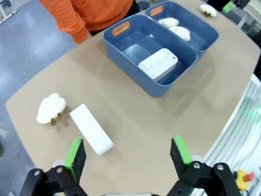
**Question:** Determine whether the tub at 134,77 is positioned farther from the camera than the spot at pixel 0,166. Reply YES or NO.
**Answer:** NO.

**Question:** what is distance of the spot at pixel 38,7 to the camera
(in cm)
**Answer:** About 199.7 centimetres.

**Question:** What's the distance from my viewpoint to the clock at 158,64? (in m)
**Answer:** About 0.477 metres.

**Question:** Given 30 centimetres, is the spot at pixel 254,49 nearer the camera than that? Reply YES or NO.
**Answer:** NO.

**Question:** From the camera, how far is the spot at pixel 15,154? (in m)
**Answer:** About 1.105 metres.

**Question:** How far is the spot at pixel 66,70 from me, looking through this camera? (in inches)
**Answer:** About 20.2 inches.

